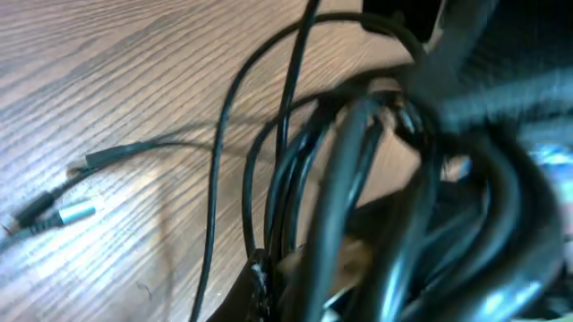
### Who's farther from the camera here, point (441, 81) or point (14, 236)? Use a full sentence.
As for point (441, 81) and point (14, 236), the farther away is point (14, 236).

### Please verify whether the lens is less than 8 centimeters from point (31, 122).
Nope.

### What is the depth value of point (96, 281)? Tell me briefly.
Point (96, 281) sits 19.8 centimeters from the camera.

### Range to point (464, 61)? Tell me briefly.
The camera depth at point (464, 61) is 8.3 centimeters.

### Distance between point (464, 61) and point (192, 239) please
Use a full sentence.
Point (192, 239) lies at a distance from point (464, 61) of about 23.1 centimeters.

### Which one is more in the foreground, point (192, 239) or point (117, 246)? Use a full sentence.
Between point (117, 246) and point (192, 239), the nearer to the camera turns out to be point (117, 246).

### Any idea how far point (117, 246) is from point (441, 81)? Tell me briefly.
The distance separating point (117, 246) and point (441, 81) is roughly 23.0 centimeters.

